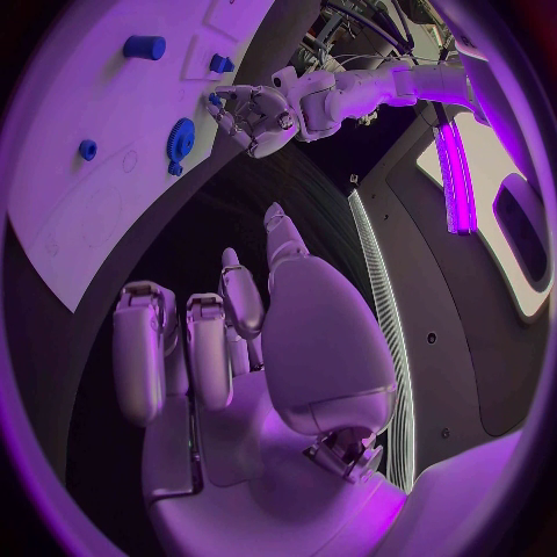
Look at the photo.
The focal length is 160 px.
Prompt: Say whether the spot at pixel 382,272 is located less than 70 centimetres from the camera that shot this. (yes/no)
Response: no

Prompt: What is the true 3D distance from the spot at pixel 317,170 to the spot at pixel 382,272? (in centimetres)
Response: Roughly 165.7 centimetres in a straight line.

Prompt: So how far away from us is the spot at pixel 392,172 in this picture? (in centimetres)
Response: About 207.4 centimetres.

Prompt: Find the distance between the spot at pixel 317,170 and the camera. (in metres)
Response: Estimated at 2.331 metres.

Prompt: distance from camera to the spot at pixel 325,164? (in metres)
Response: Roughly 2.545 metres from the viewpoint.

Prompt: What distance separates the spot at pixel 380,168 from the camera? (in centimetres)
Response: Approximately 235.6 centimetres.

